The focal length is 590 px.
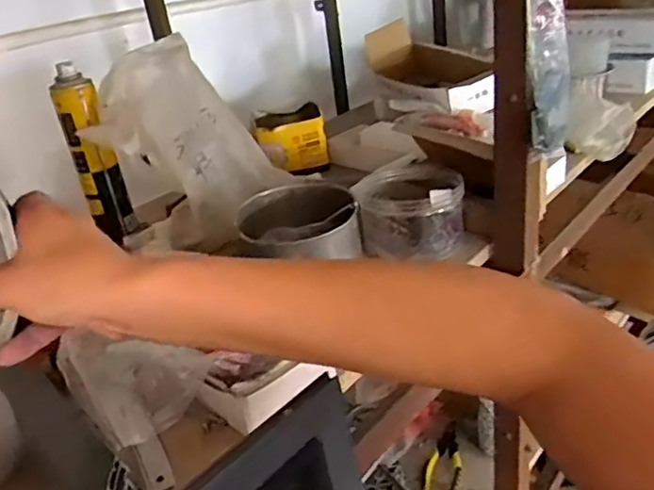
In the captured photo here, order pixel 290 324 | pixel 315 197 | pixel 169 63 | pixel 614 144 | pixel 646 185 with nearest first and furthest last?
pixel 290 324, pixel 315 197, pixel 169 63, pixel 614 144, pixel 646 185

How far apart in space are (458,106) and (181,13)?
0.66 meters

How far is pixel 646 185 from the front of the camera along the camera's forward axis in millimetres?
1038

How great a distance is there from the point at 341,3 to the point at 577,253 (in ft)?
3.16

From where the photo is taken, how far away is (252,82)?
1.26 metres

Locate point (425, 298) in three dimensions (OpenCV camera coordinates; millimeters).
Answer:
(50, 27, 299)

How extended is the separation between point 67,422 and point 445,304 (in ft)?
0.91

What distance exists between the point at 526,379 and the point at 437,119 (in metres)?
0.67

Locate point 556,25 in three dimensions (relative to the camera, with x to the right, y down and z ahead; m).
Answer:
(0.201, -0.192, 0.515)

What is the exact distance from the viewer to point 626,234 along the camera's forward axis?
1.07m

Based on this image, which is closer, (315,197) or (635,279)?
(315,197)

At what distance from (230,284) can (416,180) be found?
42.0cm

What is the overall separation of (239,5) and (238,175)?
0.60m

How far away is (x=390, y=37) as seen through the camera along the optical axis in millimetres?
1119

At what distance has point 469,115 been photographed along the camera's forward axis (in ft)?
2.84

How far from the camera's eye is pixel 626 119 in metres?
0.82

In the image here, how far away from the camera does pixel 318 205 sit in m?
0.66

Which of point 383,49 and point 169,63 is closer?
point 169,63

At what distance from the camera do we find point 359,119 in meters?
1.14

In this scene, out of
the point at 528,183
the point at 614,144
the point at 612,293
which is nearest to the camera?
the point at 528,183

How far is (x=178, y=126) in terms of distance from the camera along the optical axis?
2.356 feet

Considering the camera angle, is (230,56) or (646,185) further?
(230,56)

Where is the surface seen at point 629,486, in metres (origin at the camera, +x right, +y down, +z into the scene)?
(0.136, 0.109, 0.263)
